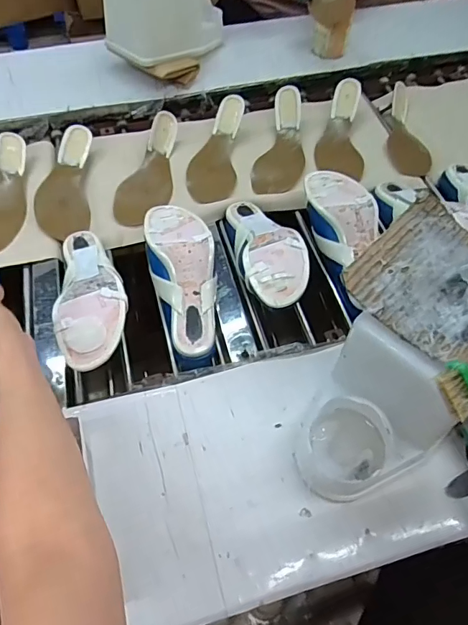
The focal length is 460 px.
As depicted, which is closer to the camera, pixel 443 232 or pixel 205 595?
pixel 205 595

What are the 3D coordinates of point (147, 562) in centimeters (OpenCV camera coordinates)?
(-8.8, 25.5, 46.9)

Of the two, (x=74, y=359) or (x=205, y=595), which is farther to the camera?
(x=74, y=359)

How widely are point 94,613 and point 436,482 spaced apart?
15.53 inches

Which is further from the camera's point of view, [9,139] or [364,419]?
[9,139]

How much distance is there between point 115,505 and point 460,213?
0.628 metres

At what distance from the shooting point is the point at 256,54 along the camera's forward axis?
102.8cm

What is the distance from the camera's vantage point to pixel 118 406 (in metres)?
0.566

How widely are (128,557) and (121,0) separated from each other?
92.5cm

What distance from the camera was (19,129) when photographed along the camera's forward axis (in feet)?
2.974

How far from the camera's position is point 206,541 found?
0.478 m

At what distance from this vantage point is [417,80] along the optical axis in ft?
3.622

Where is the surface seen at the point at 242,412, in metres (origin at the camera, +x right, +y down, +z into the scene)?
(0.011, 0.122, 0.561)

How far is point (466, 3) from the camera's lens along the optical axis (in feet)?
3.665

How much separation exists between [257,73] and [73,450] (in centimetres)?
90.5

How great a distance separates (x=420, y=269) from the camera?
470 millimetres

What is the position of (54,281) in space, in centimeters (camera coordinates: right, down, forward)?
(-28.0, -4.8, 71.7)

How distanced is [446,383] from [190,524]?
327 millimetres

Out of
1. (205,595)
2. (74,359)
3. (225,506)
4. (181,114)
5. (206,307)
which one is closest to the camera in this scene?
(205,595)

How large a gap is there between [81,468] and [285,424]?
0.252 m

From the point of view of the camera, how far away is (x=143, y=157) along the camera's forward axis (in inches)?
34.24

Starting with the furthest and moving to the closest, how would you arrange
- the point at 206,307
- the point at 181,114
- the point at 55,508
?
the point at 181,114 → the point at 206,307 → the point at 55,508

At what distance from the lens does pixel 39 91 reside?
959mm
